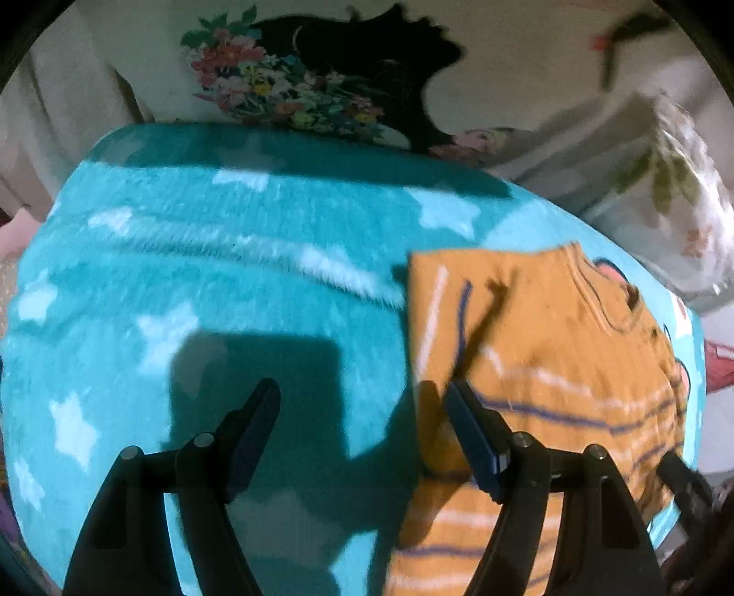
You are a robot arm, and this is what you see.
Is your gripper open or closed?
It is open
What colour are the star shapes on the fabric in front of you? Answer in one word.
White
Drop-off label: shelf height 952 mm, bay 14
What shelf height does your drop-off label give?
The label gives a shelf height of 952 mm.
What's the range from the camera to the teal blanket at <207, 284>?
138 mm
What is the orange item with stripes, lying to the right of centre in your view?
A striped shirt
